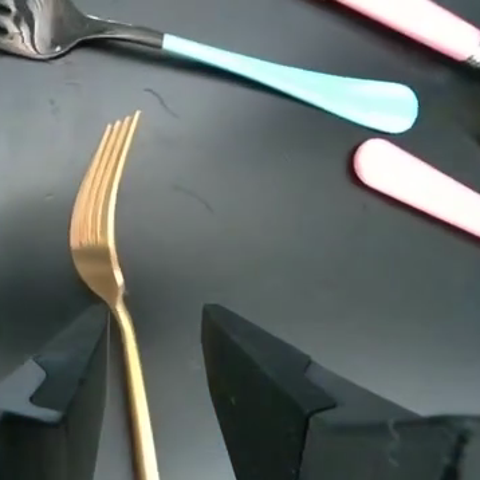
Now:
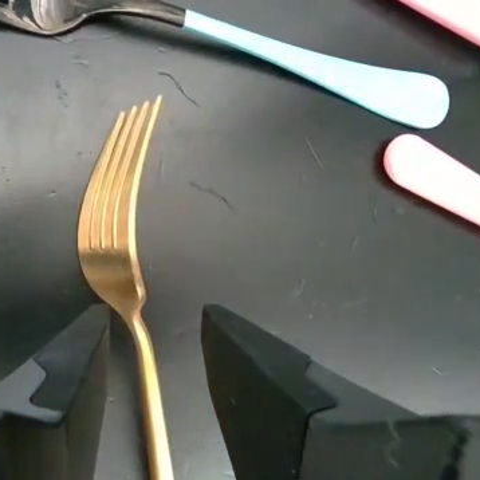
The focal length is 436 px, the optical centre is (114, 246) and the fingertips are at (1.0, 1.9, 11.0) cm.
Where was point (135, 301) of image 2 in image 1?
[116, 289]
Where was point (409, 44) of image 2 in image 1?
[380, 56]
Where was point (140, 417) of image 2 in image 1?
[127, 413]
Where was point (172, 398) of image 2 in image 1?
[154, 390]
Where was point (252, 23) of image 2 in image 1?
[229, 43]
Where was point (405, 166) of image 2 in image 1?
[375, 169]
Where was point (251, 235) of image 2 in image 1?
[229, 232]
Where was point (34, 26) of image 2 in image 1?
[31, 51]
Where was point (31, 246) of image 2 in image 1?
[31, 242]
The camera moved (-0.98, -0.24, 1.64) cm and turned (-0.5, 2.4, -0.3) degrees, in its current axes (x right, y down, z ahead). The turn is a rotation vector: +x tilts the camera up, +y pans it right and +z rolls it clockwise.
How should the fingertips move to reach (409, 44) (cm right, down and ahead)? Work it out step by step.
Same point in image 1: (380, 56)
Lens distortion: small
Without the rotation = (380, 56) rotated by (0.5, -2.4, 0.3) degrees = (357, 57)
Parallax in x = 357 - 409 = -52 px
Pixels from centre = 357 - 114 = 243 px
Depth = (focal length · move right - pixels from centre · move ahead) / parallax = (436 · (-0.98) - 243 · 1.64) / (-52) = (-427.28 - 398.52) / (-52) = -825.8 / (-52) = 15.9 cm
Right of the camera ≈ 11.0 cm
Down from the camera ≈ -7.5 cm
From the fingertips = (right, down, depth) - fingertips = (11.0, -7.5, 15.9) - (1.0, 1.9, 11.0) = (10.0, -9.4, 4.9) cm
Between the fingers? no
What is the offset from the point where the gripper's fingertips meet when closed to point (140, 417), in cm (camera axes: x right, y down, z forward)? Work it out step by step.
Same point in image 1: (127, 413)
Lens distortion: small
Without the rotation = (127, 413) rotated by (0.5, -2.4, 0.3) degrees = (108, 409)
Parallax in x = 108 - 140 = -32 px
Pixels from centre = 108 - 114 = -6 px
Depth = (focal length · move right - pixels from centre · move ahead) / parallax = (436 · (-0.98) - (-6) · 1.64) / (-32) = (-427.28 - (-9.84)) / (-32) = -417.44 / (-32) = 13.0 cm
Right of the camera = (x - centre x) · depth / focal length = (140 - 114) · 13.0 / 436 = 0.8 cm
Down from the camera = (y - centre y) · depth / focal length = (417 - 246) · 13.0 / 436 = 5.1 cm
From the fingertips = (right, down, depth) - fingertips = (0.8, 5.1, 13.0) - (1.0, 1.9, 11.0) = (-0.2, 3.2, 2.0) cm
Between the fingers? no
